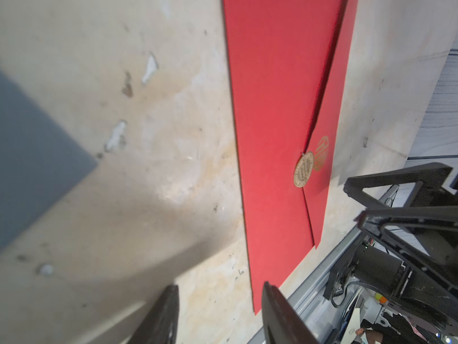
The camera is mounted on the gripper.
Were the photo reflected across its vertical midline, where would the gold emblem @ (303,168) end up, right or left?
Left
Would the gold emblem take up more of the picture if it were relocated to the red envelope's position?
Yes
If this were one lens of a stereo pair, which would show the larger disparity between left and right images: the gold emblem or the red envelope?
The red envelope
